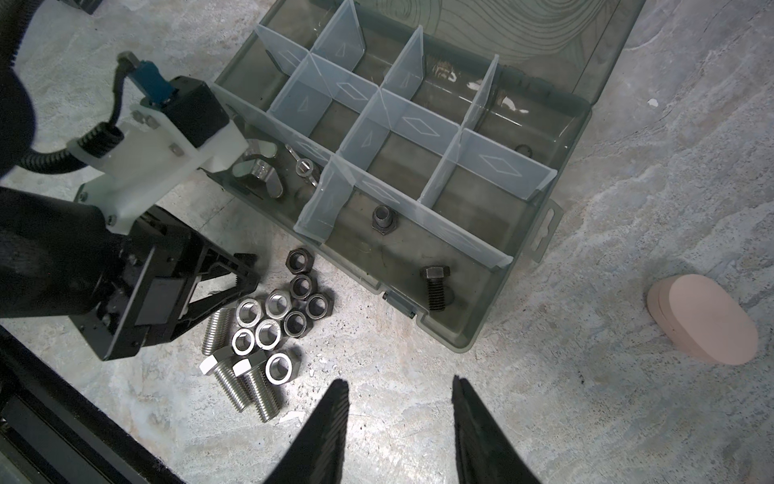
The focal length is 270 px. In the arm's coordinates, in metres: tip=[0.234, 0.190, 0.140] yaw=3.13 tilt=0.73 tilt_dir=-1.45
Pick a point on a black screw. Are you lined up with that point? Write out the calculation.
Black screw: pixel (433, 273)
Going straight down, the gripper lands at: (414, 346)
Gap right in the image ≈ 0.018 m
Gap up in the image ≈ 0.053 m
Image right, in the arm's axes = (cos(yaw), sin(yaw)) = (cos(3.13), sin(3.13)) = (-1.000, 0.012)
Image up, in the arm's axes = (-sin(yaw), cos(yaw)) = (-0.012, -1.000)
Move = gap right × image right + gap up × image up = 0.018 × (-1.000, 0.012) + 0.053 × (-0.012, -1.000) = (-0.019, -0.053) m
Goal = tip + move = (0.234, 0.190) + (-0.019, -0.053) = (0.215, 0.137) m
Distance to move = √((-0.019)² + (-0.053)²) = 0.056 m
Lined up (within 0.02 m)? 0.056 ≥ 0.02, so no
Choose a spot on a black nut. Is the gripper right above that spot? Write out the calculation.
Black nut: pixel (299, 261)
Going straight down, the gripper lands at: (414, 346)
Gap right in the image ≈ -0.104 m
Gap up in the image ≈ 0.069 m
Image right, in the arm's axes = (cos(yaw), sin(yaw)) = (cos(3.13), sin(3.13)) = (-1.000, 0.012)
Image up, in the arm's axes = (-sin(yaw), cos(yaw)) = (-0.012, -1.000)
Move = gap right × image right + gap up × image up = -0.104 × (-1.000, 0.012) + 0.069 × (-0.012, -1.000) = (0.103, -0.070) m
Goal = tip + move = (0.234, 0.190) + (0.103, -0.070) = (0.337, 0.120) m
Distance to move = √(0.103² + (-0.070)²) = 0.125 m
Lined up (within 0.02 m)? 0.125 ≥ 0.02, so no
